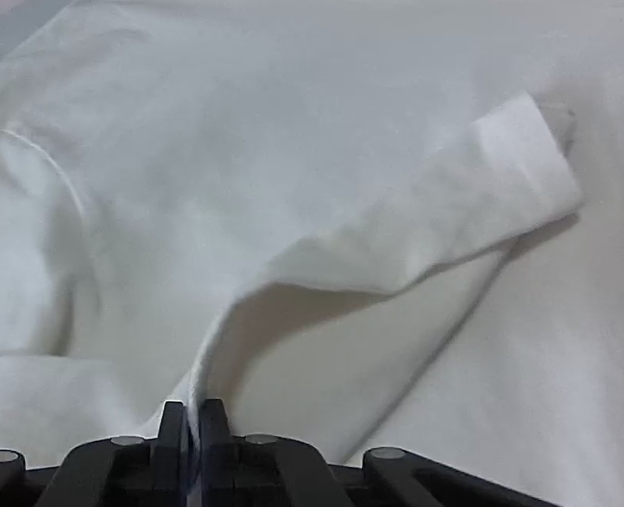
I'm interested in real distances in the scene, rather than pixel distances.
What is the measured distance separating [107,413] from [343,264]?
3.51 inches

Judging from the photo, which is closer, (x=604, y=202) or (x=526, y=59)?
(x=604, y=202)

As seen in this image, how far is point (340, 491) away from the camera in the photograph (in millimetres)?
85

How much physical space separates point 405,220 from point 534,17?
0.181 m

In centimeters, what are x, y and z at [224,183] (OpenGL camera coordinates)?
(-3.4, 2.8, -23.0)

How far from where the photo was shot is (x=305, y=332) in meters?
0.182

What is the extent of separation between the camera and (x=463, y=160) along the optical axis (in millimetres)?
222

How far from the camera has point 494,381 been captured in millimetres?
184

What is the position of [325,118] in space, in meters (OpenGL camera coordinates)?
(0.007, 0.058, -0.250)

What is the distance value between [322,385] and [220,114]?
135 millimetres

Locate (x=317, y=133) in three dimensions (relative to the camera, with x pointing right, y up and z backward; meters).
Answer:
(0.003, 0.051, -0.245)

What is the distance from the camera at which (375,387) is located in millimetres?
180

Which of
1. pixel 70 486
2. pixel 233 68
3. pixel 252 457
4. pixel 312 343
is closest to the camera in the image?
pixel 70 486

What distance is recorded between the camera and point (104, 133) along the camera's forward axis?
0.249 m

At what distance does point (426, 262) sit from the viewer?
0.201 meters

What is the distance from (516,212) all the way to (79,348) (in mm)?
168

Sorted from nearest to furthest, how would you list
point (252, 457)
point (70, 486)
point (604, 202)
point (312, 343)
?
1. point (70, 486)
2. point (252, 457)
3. point (312, 343)
4. point (604, 202)

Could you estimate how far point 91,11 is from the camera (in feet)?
1.018

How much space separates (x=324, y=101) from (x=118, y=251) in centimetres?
11.3

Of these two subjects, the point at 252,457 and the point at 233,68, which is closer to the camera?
the point at 252,457

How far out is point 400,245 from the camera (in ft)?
0.664
